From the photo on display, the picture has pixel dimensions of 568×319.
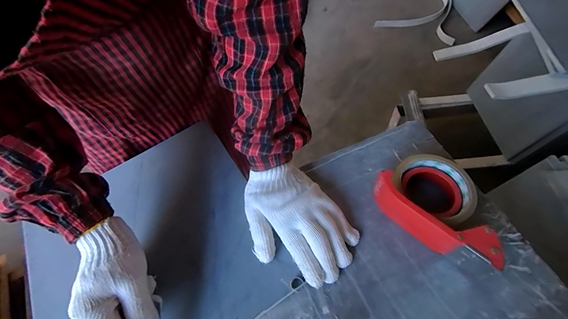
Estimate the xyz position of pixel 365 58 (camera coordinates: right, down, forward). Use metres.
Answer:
(0.415, -0.515, 1.385)

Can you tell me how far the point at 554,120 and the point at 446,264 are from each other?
710 millimetres

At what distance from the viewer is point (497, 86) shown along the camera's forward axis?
62.8 cm

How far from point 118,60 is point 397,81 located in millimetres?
1196

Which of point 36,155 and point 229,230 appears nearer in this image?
point 36,155

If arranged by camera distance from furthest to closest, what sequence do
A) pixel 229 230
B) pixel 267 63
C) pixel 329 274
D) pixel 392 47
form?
pixel 392 47
pixel 229 230
pixel 329 274
pixel 267 63

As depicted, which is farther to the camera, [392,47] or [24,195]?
[392,47]

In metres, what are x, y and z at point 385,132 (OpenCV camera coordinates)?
(0.159, -0.042, 0.424)

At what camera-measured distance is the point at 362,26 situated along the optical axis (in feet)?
4.93

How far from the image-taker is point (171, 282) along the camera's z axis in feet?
1.06

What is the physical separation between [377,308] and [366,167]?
18.3 cm

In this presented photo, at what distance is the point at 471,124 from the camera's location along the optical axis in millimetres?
944

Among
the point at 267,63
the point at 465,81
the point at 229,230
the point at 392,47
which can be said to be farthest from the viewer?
the point at 392,47

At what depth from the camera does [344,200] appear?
1.231 ft

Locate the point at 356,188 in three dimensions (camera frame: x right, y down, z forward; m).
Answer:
(0.103, 0.041, 0.387)

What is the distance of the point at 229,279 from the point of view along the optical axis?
0.33 meters

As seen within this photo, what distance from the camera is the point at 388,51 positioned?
1.38 metres

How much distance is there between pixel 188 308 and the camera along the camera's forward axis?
0.31 meters

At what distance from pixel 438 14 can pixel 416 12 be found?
111 millimetres

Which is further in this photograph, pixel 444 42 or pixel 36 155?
pixel 444 42

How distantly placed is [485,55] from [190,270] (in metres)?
1.43

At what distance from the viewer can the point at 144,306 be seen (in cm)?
28.1

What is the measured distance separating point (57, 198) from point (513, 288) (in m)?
0.49
